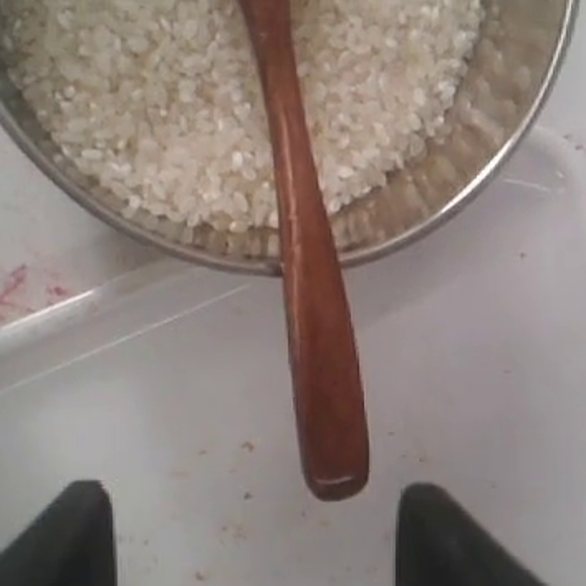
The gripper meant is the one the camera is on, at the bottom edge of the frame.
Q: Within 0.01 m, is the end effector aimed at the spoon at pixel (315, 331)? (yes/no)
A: No
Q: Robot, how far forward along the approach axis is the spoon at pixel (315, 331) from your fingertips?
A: 2.6 in
